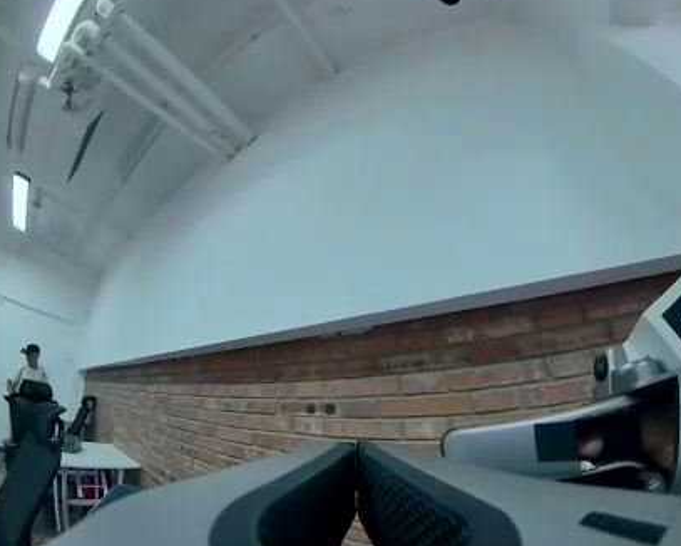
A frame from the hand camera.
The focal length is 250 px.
**Question:** which of pixel (380, 158) and pixel (315, 134) does the camera see from farther away
**Answer:** Pixel (315, 134)

**Question:** How much distance separates the camera from pixel (373, 374)?
**Answer:** Approximately 692 millimeters

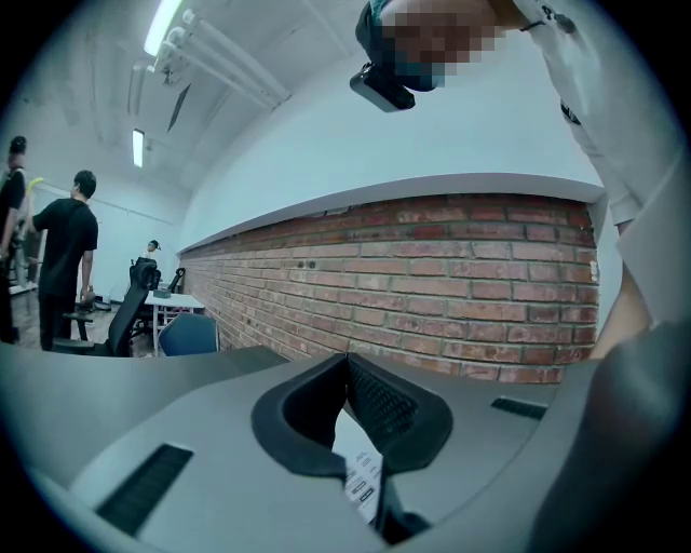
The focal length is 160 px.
**Question:** which of pixel (332, 138) and pixel (276, 344) does the camera see from farther away
**Answer:** Pixel (276, 344)

**Question:** How much distance separates the camera from the brick wall at (433, 281)?
**Answer:** Approximately 476 millimeters

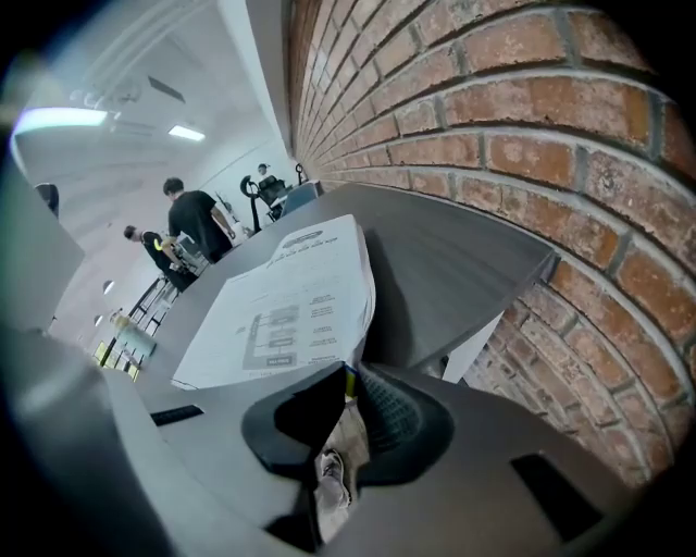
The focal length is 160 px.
**Question:** which of pixel (401, 202) and the grey table at (456, 261) does the camera see from farther away
**Answer:** Pixel (401, 202)

**Question:** How much distance separates the camera from pixel (487, 346)?
**Answer:** Approximately 324 millimeters

